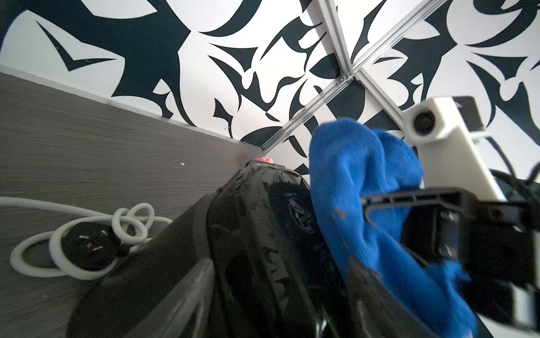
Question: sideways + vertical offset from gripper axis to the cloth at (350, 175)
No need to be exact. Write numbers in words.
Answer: Four centimetres right, four centimetres up

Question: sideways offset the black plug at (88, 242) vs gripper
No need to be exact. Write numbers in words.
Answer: Nineteen centimetres left

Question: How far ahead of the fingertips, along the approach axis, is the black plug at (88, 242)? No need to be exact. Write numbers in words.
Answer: Eight centimetres

